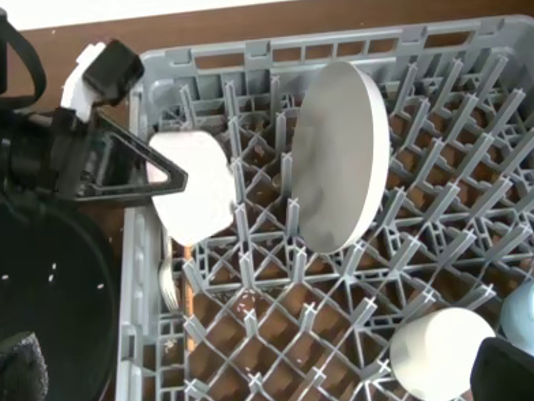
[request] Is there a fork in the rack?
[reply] Yes, there is.
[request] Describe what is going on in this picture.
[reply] A grey plastic dish rack sits on a brown surface, with a few pieces of pale dishware and a fork in it. A black gripper reaches in from the left, close to a white piece in the rack. More black parts of the device show along the left side and in the lower right corner.
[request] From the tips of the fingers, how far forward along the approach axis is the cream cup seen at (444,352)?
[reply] About 7.9 inches
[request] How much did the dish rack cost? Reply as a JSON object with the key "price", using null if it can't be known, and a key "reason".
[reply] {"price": null, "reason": "The photo doesn't show what the rack cost."}
